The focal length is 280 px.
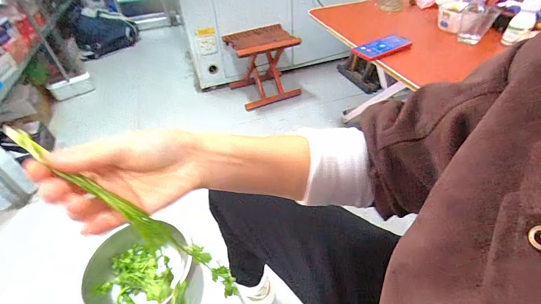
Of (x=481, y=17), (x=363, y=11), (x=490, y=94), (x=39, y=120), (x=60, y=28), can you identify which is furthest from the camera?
(x=60, y=28)

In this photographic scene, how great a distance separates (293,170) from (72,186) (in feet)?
0.589

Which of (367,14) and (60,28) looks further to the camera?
(60,28)

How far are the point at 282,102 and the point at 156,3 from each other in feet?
5.457

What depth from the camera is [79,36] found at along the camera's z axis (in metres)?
1.909

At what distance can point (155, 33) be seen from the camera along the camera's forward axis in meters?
2.381

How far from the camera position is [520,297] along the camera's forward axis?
4.49 inches

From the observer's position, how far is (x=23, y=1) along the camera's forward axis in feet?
4.729

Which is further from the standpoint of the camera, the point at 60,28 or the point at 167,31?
the point at 167,31

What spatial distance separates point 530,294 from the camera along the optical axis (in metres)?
0.112

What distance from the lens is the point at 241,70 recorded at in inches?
55.63

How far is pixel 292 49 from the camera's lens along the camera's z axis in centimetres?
138.2

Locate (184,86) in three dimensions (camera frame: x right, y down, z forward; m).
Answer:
(-0.480, -0.367, 1.547)

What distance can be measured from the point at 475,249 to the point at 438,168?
0.087 meters

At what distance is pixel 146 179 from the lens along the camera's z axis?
0.232 meters

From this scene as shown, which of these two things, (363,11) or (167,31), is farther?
(167,31)

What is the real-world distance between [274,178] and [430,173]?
137mm

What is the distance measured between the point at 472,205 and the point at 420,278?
55 mm

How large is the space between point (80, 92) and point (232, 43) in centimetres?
89.0

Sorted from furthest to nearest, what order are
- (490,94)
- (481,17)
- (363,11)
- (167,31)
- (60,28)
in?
(167,31), (60,28), (363,11), (481,17), (490,94)

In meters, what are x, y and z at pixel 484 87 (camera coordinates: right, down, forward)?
(0.150, -0.045, 0.193)

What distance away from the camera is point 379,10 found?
3.380 feet

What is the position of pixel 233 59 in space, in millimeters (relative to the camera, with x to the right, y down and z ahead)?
(-185, -460, 1374)
